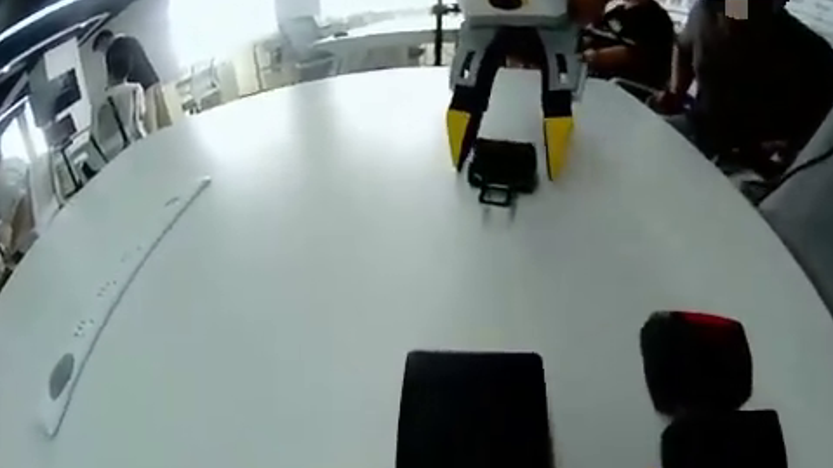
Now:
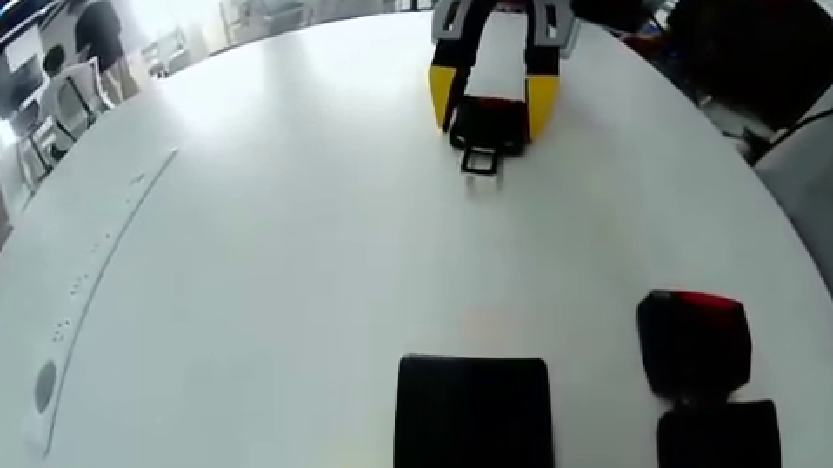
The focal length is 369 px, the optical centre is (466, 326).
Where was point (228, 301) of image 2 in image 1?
[253, 316]
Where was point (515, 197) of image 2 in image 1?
[527, 231]
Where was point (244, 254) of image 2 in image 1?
[270, 276]
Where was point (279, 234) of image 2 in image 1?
[304, 259]
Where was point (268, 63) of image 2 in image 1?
[296, 106]
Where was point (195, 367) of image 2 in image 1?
[216, 373]
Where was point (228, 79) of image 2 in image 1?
[258, 117]
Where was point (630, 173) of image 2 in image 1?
[635, 209]
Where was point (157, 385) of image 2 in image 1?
[177, 387]
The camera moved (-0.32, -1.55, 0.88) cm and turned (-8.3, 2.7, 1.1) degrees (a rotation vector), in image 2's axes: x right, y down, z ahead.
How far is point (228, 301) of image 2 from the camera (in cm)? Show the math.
Same point in image 1: (253, 316)
Lens distortion: too large to triangulate
Depth ≈ 15.7 cm
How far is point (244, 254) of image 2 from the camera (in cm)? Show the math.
Same point in image 1: (270, 276)
Lens distortion: too large to triangulate
Depth ≈ 17.1 cm
